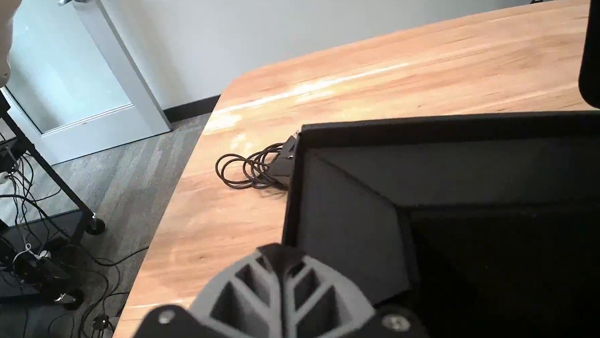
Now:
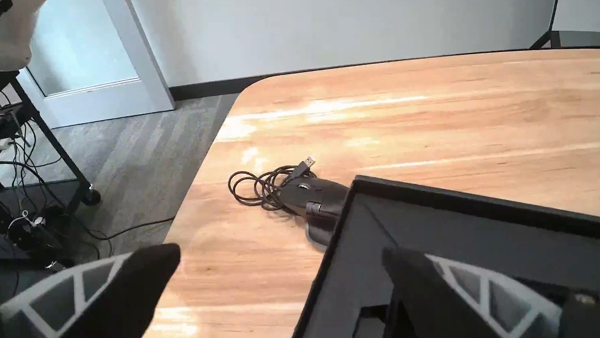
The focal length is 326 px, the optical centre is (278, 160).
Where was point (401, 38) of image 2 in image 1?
[386, 30]
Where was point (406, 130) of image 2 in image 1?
[397, 94]
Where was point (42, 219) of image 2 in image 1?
[47, 252]
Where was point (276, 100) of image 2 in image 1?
[261, 88]
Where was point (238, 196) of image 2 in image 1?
[227, 180]
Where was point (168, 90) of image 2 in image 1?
[163, 112]
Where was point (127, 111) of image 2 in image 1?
[124, 138]
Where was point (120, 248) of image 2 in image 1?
[128, 272]
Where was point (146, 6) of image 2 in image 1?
[131, 31]
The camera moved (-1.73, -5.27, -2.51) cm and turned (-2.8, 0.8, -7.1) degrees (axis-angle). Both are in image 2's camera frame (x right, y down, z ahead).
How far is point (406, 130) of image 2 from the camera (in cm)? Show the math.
Match in image 1: (397, 94)
Lens distortion: small
Corrected for the turn = (397, 94) rotated by (2.8, -0.8, 7.1) degrees = (401, 93)
Parallax in y = 93 - 130 = -37 px
Pixels from centre = 93 - 160 = -67 px
Depth = (focal length × move down - pixels from centre × move ahead) / parallax = (326 × (-5.27) - (-67) × (-2.51)) / (-37) = (-1718.02 - 168.17) / (-37) = -1886.19 / (-37) = 51.0 cm
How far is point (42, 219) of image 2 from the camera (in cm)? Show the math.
Match in image 1: (47, 252)
Lens distortion: too large to triangulate
Estimated depth ≈ 129.3 cm
